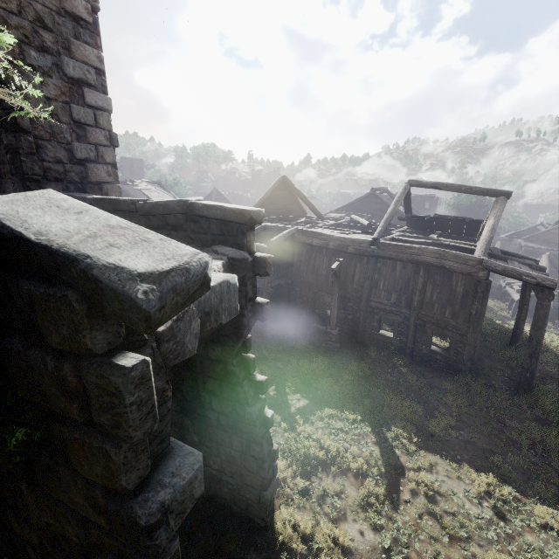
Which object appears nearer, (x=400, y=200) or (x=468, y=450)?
(x=468, y=450)

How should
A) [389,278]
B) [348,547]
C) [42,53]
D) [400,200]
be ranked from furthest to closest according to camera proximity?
1. [400,200]
2. [389,278]
3. [348,547]
4. [42,53]

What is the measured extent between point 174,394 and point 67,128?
637 centimetres

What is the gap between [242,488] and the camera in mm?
6195

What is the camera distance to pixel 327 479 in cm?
782

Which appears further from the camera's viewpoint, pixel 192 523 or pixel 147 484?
pixel 192 523

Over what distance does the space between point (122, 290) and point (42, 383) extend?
1017mm

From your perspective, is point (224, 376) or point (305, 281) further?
point (305, 281)

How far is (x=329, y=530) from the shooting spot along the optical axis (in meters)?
6.50

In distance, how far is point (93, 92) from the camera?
652cm

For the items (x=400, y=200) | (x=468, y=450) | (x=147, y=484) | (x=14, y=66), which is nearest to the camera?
(x=147, y=484)

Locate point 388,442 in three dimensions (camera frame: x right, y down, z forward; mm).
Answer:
(3535, 5295, 9086)

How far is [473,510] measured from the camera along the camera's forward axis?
7191 mm

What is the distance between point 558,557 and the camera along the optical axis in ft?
20.5

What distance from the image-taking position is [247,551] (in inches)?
232

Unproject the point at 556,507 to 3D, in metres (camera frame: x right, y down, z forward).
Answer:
(7.16, 5.90, 7.21)

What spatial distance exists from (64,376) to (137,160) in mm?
56945

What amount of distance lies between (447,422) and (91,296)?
39.0 ft

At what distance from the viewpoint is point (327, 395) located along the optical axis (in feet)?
36.5

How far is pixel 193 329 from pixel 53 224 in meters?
1.14

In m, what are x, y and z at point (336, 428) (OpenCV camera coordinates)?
(1.97, 5.12, 9.62)

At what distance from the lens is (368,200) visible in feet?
98.2

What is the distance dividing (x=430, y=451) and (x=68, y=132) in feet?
43.1
